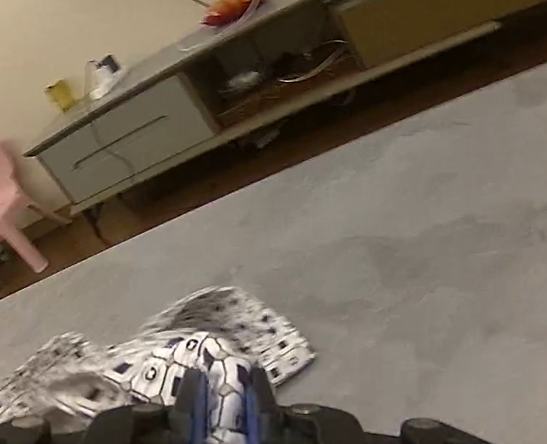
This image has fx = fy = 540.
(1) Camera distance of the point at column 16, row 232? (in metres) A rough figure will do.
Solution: 2.0 metres
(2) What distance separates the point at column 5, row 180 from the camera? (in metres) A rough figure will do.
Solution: 2.2 metres
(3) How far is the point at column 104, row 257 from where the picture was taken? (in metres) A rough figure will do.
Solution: 0.6 metres
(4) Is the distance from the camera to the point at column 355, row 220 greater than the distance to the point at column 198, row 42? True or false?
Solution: false
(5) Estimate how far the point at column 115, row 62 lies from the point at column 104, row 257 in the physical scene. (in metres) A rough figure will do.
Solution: 1.4 metres
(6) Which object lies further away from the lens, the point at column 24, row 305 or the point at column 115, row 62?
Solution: the point at column 115, row 62
